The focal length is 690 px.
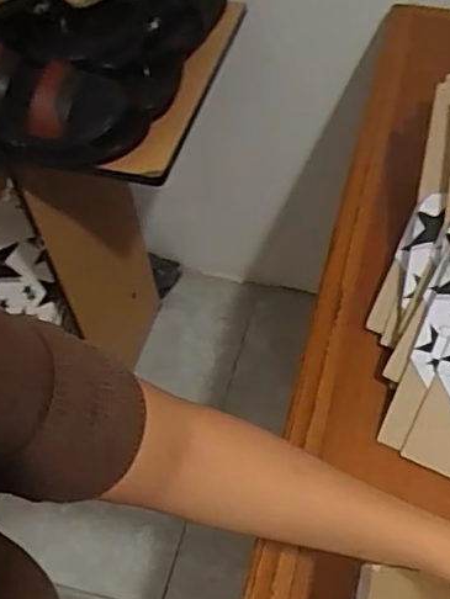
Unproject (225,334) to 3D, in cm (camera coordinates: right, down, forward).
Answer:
(0.1, 8.5, 164.2)

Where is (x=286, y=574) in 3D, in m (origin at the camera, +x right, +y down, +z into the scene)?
(0.052, 0.231, 0.558)

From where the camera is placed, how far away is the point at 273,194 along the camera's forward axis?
153.7cm

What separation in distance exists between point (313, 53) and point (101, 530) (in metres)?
0.949

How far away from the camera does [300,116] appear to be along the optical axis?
1404 mm

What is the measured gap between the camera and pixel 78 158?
2.889 ft

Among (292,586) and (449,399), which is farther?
(449,399)

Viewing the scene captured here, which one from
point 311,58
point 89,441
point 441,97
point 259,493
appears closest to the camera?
point 89,441

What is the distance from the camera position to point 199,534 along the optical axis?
50.14 inches

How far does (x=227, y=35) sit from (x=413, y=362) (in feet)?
2.077

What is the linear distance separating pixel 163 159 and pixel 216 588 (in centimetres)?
77.8

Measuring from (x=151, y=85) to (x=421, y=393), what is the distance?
54.5cm

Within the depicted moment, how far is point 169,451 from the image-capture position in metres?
0.392

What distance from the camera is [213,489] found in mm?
403

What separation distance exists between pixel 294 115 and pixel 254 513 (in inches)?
43.97

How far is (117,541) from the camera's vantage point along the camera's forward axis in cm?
127.2

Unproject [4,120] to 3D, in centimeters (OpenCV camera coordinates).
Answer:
(-25.4, -20.4, 84.2)

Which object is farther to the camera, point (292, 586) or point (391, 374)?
point (391, 374)

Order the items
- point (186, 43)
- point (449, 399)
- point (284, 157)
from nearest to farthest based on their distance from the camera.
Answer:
point (449, 399) < point (186, 43) < point (284, 157)

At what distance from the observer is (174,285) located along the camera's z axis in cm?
161.3

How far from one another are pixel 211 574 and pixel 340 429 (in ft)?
2.358

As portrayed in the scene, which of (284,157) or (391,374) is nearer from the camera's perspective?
(391,374)

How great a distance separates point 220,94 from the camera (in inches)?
55.70
